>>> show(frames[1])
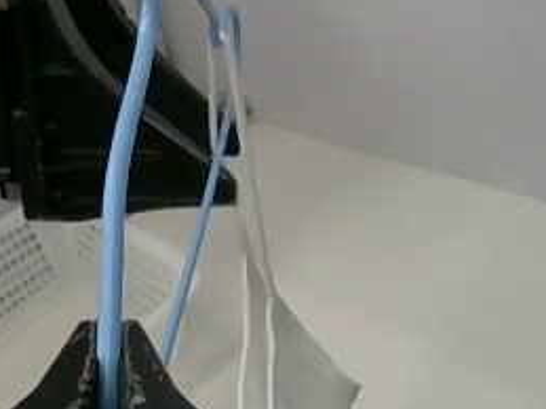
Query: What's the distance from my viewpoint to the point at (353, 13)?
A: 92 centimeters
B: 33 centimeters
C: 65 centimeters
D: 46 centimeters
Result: A
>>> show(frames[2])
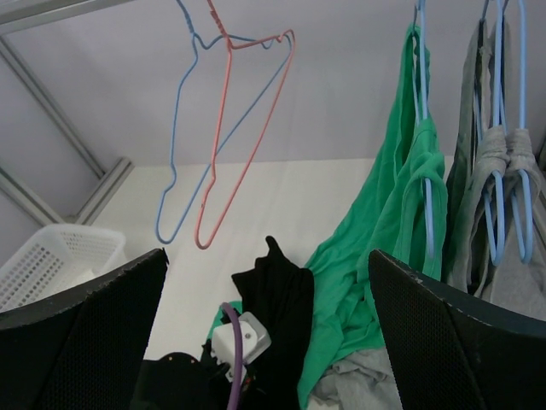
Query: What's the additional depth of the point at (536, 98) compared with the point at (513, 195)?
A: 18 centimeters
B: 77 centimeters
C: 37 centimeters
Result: C
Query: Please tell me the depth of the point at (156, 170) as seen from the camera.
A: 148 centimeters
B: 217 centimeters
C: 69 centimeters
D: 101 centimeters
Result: D
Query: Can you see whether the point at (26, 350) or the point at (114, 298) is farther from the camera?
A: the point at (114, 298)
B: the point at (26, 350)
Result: A
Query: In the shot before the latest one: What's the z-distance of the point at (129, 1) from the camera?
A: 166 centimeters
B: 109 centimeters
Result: B
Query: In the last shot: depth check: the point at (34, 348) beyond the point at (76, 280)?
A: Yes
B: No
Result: B
